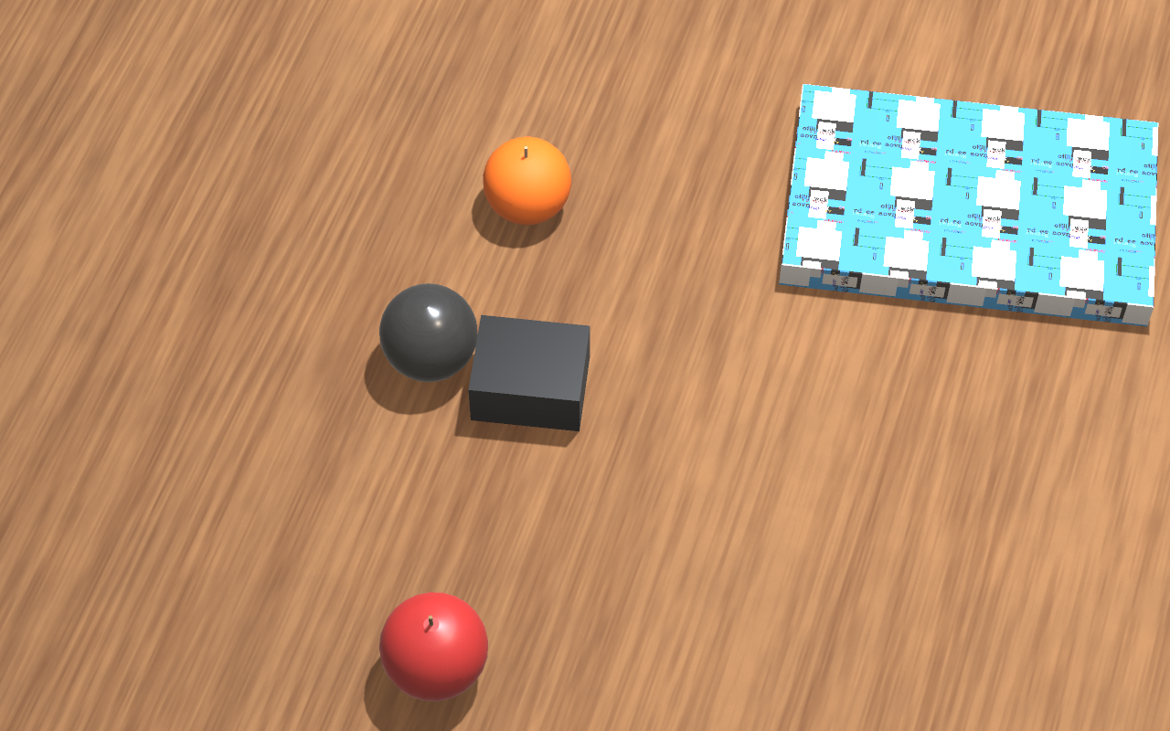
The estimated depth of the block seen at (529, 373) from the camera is 170 centimetres.
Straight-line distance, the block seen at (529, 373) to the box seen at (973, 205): 34 centimetres.
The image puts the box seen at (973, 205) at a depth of 179 centimetres.
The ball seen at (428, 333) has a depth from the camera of 169 centimetres.
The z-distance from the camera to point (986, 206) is 179 centimetres.
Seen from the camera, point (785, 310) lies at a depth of 178 centimetres.
